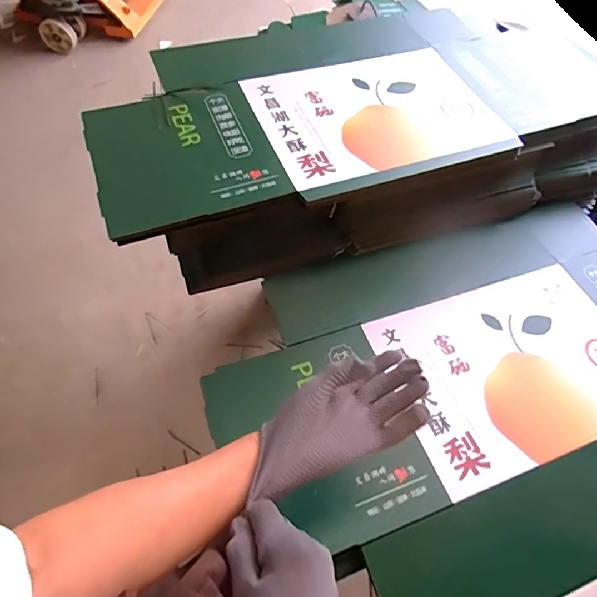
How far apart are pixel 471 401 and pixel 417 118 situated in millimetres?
493

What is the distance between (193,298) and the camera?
161.2 cm

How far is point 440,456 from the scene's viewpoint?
0.618 m

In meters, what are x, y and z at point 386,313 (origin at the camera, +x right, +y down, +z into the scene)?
(0.152, 0.024, 0.750)

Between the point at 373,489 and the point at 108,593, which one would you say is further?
the point at 373,489

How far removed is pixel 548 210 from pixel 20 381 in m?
1.614

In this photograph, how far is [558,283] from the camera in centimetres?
80.0

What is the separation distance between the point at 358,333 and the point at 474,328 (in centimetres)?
19.7

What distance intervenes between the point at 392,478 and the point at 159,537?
344mm

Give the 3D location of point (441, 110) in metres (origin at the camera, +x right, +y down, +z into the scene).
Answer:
(0.262, -0.346, 0.782)

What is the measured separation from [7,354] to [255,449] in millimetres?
1455

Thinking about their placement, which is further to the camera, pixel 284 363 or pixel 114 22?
pixel 114 22

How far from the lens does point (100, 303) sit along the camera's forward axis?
1634 mm

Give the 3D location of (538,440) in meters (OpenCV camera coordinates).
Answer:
(0.344, 0.202, 0.631)

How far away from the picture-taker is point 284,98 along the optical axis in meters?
0.764

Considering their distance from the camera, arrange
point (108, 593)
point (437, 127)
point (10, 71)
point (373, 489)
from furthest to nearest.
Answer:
point (10, 71) → point (437, 127) → point (373, 489) → point (108, 593)

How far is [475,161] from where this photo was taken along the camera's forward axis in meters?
0.715

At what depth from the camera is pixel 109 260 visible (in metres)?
1.702

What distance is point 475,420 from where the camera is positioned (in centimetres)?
65.1

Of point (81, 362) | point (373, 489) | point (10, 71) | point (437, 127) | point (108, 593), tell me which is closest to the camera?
point (108, 593)

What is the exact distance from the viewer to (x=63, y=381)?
148.3 cm

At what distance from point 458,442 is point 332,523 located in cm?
21.1
